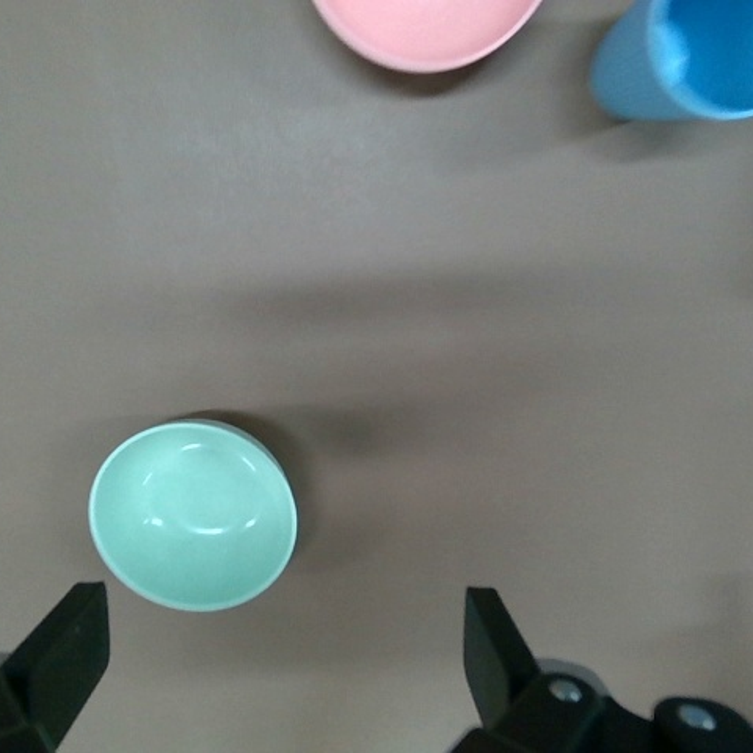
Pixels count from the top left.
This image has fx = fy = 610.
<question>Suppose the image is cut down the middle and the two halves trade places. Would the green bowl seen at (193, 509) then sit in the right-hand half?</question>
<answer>Yes.</answer>
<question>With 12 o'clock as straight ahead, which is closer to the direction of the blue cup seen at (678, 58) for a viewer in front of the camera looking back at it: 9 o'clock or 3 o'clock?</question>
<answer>9 o'clock.</answer>
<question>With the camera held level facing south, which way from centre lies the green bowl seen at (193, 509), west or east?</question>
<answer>East.</answer>
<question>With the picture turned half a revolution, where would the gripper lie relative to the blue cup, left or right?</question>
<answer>Right.</answer>
